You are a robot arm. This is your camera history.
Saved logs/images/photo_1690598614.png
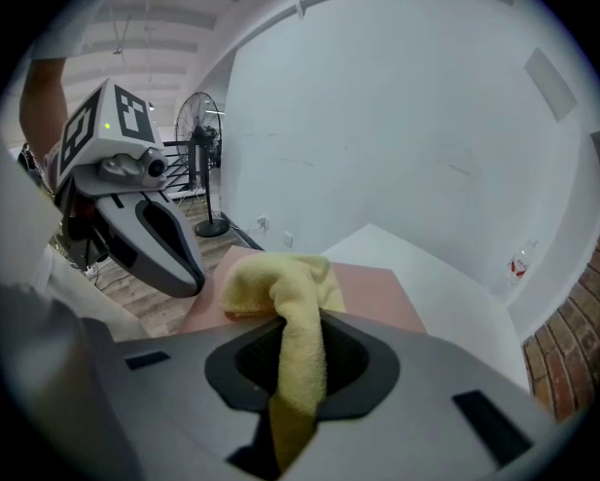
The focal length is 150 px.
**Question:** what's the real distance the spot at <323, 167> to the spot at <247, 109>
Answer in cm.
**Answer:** 101 cm

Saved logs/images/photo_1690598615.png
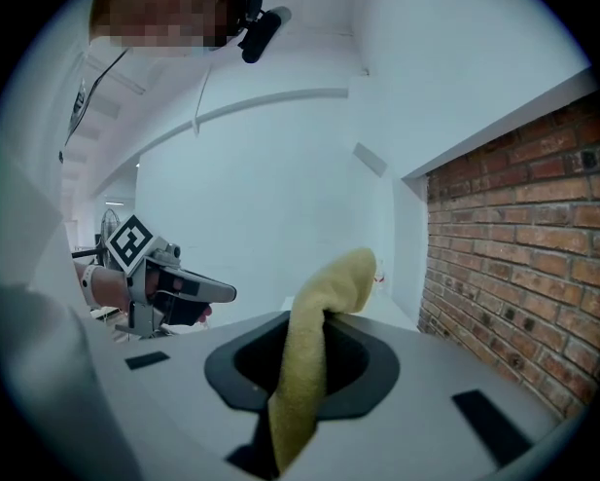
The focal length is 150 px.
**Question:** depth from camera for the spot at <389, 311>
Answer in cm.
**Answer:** 60 cm

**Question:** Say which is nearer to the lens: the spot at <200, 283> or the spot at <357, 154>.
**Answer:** the spot at <200, 283>

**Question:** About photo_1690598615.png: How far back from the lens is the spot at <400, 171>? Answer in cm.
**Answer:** 65 cm

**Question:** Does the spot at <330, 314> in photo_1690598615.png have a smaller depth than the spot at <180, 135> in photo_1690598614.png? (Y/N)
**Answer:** Y

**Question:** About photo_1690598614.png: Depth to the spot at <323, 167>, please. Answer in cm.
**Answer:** 71 cm

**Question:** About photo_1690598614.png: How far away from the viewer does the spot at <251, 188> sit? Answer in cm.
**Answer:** 122 cm

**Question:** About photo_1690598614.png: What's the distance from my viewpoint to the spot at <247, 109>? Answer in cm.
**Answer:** 100 cm

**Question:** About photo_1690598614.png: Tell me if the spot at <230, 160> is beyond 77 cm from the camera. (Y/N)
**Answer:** Y

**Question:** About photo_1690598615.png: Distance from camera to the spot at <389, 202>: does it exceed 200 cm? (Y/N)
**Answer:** N

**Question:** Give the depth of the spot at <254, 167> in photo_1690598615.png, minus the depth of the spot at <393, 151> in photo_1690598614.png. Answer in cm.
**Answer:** 45 cm

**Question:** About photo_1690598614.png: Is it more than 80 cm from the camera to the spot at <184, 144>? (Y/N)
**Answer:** Y

